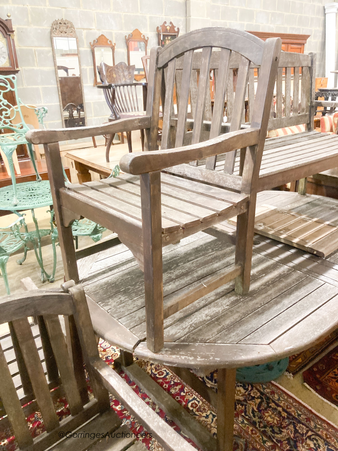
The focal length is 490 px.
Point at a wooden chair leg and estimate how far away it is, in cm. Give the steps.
Position in the image: (153, 257)
Edge pixels: (150, 172), (156, 351)
Size in the image = sqrt((156 - 150)^2 + (351 - 172)^2) = 179 px
True size ≈ 55.3 cm
Distance = focal length * true size / size in the image = 490 * 55.3 / 179 = 151.4 cm
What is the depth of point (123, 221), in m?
1.62
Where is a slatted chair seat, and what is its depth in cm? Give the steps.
Position in the image: (174, 198)
Edge pixels: (63, 193), (245, 209)
Size in the image = sqrt((245 - 63)^2 + (209 - 193)^2) = 183 px
True size ≈ 67.0 cm
Distance = focal length * true size / size in the image = 490 * 67.0 / 183 = 179.4 cm
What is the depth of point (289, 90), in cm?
242.6
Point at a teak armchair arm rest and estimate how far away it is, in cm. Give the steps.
Position in the image: (187, 153)
Edge pixels: (121, 168), (258, 135)
Size in the image = sqrt((258 - 121)^2 + (168 - 135)^2) = 141 px
True size ≈ 43.6 cm
Distance = focal length * true size / size in the image = 490 * 43.6 / 141 = 151.5 cm
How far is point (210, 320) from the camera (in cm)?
182.9
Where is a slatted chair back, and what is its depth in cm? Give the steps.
Position in the image: (203, 93)
Edge pixels: (154, 149), (244, 34)
Size in the image = sqrt((244 - 154)^2 + (149 - 34)^2) = 146 px
True size ≈ 58.4 cm
Distance = focal length * true size / size in the image = 490 * 58.4 / 146 = 196.0 cm
